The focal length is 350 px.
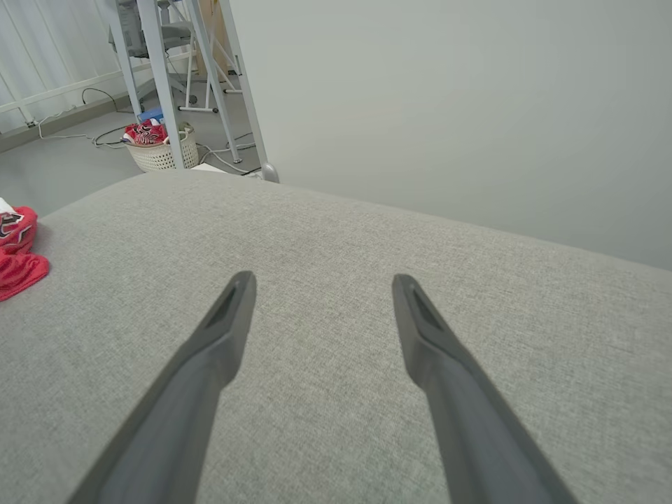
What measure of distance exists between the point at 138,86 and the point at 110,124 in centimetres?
55.1

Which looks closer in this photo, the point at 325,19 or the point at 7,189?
the point at 325,19

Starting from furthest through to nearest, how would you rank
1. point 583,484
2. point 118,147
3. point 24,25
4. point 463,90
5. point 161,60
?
1. point 24,25
2. point 118,147
3. point 161,60
4. point 463,90
5. point 583,484

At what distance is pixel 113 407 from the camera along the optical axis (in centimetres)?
17.3

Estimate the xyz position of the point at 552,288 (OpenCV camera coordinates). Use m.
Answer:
(0.132, 0.023, 0.217)

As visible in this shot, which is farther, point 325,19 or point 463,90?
point 325,19

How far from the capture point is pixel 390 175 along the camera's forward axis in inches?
22.20

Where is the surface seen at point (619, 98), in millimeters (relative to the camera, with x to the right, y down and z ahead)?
(282, -153, 349)

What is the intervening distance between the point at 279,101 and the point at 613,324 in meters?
0.586

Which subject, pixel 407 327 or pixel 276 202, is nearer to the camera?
pixel 407 327

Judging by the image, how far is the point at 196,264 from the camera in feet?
0.873

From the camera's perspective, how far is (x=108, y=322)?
0.738 ft

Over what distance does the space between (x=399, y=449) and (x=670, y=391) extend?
125 mm

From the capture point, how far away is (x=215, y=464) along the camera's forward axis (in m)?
0.146

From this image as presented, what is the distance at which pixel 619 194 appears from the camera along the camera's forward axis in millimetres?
397

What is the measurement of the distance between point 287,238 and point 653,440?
0.239m

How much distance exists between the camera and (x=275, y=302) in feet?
0.730

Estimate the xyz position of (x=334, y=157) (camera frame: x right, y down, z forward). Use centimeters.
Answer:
(-0.2, -16.8, 61.3)

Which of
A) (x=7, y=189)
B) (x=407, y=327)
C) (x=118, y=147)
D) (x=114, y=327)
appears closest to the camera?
(x=407, y=327)

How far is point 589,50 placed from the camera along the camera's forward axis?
34.0 centimetres

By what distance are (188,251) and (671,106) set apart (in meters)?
0.465

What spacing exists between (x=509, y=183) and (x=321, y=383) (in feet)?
1.319

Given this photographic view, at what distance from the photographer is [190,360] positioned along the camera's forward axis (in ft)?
0.244
